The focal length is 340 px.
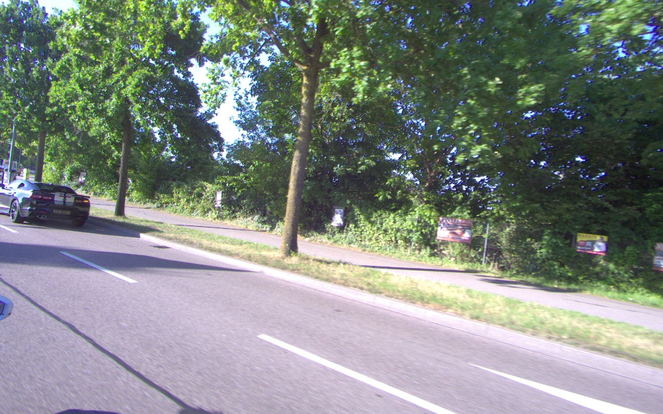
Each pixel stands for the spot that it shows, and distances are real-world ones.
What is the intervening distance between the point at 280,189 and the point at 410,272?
728cm

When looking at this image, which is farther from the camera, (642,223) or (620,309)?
(642,223)

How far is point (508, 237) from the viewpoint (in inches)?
476

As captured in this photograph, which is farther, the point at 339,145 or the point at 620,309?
the point at 339,145

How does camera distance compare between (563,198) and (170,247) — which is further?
(563,198)

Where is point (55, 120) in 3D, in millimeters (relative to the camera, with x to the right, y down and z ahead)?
(-16808, -5578, 20637)

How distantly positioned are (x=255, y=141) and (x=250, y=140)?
50.6 inches

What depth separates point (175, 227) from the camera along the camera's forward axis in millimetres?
14702

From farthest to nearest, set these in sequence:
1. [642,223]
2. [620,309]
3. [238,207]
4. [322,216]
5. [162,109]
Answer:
[238,207] > [322,216] > [162,109] > [642,223] > [620,309]

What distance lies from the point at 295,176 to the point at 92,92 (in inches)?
397

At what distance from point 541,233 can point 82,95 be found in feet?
60.4

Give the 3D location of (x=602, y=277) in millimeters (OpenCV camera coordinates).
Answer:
(8767, 1903, 11081)

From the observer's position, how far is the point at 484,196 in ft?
50.3

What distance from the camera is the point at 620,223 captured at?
10783mm

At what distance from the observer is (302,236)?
15565 millimetres

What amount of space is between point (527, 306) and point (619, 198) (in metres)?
7.53

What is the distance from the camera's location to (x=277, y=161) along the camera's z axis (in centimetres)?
1820

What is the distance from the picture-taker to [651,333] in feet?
21.0

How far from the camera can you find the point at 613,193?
12635 millimetres

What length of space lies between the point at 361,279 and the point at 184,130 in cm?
1223

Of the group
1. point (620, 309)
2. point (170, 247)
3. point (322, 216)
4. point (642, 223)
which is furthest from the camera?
point (322, 216)

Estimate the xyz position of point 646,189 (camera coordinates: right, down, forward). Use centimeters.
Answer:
(1117, -93, 1216)

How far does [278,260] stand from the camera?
29.6 feet
